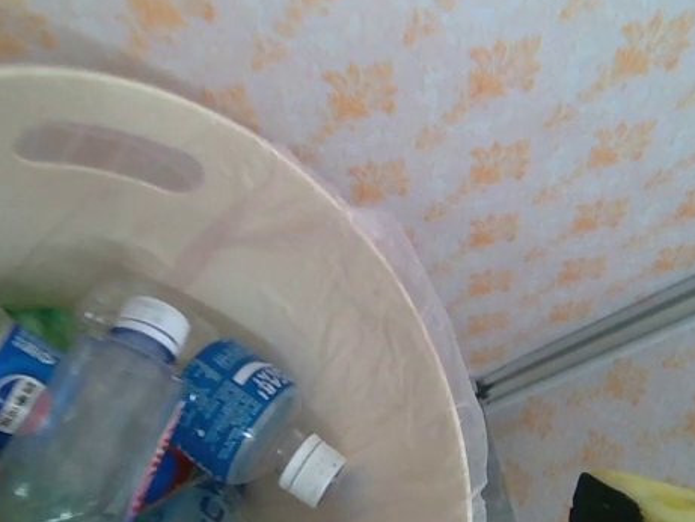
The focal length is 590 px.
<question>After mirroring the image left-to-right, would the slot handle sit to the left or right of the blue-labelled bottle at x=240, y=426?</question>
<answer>right</answer>
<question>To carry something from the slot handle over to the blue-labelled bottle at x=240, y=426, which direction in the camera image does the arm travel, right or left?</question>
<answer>right</answer>
